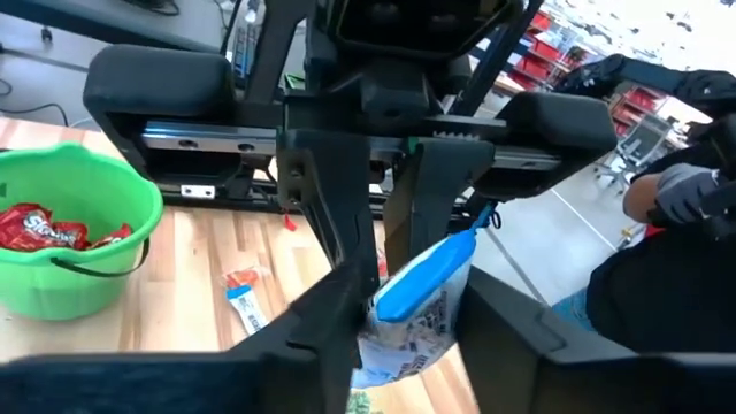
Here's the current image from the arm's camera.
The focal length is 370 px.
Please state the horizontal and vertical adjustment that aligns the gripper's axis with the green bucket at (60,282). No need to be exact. Move 30 cm to the left and 12 cm down.
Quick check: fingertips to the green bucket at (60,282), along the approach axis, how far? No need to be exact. 20 cm.
